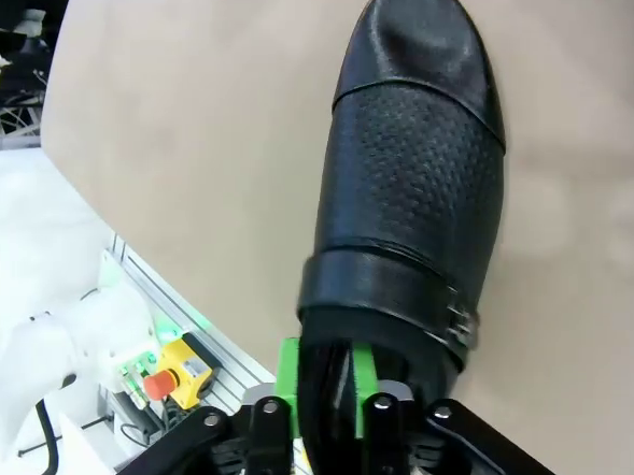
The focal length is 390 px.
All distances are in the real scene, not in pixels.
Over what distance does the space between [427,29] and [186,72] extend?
8.27 inches

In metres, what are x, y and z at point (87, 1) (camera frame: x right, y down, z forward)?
(-0.294, -0.307, 0.376)

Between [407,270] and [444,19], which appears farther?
[444,19]

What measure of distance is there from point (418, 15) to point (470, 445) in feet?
0.639

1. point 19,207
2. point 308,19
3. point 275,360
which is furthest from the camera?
point 19,207

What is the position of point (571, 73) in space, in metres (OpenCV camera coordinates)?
(0.134, -0.089, 0.165)

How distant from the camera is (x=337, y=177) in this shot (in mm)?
172

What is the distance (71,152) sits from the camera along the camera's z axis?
0.425m

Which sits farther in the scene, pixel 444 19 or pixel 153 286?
pixel 153 286

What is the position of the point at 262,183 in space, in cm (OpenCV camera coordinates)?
(-3.9, -3.9, 27.8)

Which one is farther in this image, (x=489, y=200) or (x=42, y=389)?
(x=42, y=389)

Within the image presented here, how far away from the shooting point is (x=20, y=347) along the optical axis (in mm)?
415

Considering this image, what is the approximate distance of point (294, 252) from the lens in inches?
10.75

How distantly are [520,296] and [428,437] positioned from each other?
0.140 meters

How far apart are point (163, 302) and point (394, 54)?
20.97 inches

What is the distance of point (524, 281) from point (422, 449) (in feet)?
0.462

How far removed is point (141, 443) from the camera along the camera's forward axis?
2.269 feet

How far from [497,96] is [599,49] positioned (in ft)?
0.225

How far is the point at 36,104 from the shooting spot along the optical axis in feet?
7.490

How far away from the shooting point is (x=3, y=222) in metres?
1.184

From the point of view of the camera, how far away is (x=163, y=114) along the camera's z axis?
1.057 ft

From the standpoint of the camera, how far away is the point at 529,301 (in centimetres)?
19.8

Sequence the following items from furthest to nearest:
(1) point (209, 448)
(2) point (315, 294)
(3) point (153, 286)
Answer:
1. (3) point (153, 286)
2. (2) point (315, 294)
3. (1) point (209, 448)
